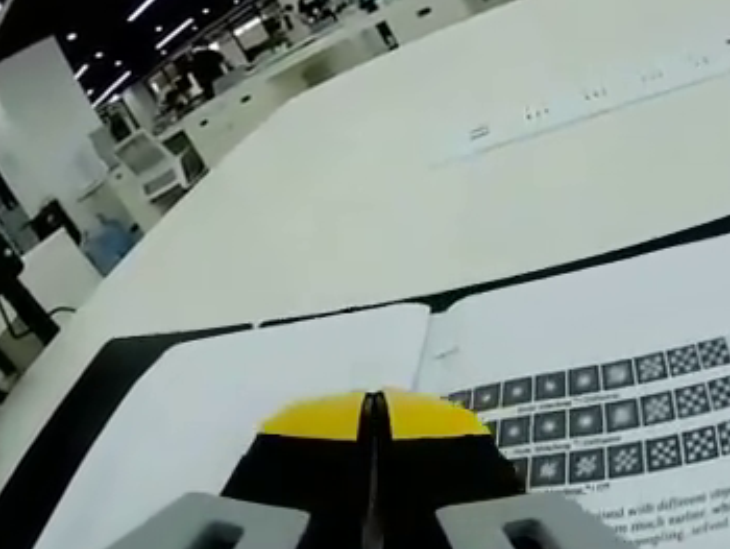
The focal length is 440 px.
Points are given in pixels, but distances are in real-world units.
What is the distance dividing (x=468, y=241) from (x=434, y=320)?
58 millimetres

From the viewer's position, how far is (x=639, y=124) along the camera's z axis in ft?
0.635

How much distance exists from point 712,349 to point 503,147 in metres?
0.193

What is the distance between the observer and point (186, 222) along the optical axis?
0.501m

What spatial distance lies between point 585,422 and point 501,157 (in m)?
0.184

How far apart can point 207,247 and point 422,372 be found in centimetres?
29.6

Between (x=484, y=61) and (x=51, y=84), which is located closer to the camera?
(x=484, y=61)

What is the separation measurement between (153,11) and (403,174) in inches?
239.27

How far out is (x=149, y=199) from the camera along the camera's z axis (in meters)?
2.992

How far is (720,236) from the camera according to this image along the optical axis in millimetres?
109

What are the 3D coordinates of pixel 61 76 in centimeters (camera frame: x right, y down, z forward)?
(-331.4, -198.6, 357.3)

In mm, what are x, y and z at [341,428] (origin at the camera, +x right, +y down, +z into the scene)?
(-5, 33, 91)

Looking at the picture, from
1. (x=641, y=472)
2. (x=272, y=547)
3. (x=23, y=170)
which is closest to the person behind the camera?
(x=272, y=547)

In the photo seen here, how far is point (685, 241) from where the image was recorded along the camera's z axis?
0.413ft

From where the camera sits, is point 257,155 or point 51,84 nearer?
point 257,155

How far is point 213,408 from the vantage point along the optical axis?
186 millimetres

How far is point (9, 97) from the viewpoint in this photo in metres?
3.085

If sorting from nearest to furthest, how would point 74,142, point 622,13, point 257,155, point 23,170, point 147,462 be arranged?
1. point 147,462
2. point 622,13
3. point 257,155
4. point 23,170
5. point 74,142

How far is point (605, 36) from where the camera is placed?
12.37 inches

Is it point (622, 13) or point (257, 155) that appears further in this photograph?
point (257, 155)

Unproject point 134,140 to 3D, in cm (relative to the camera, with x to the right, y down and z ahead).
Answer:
(-168.6, -91.5, 278.7)

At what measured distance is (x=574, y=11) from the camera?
1.405ft

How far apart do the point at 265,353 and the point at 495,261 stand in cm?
11.0
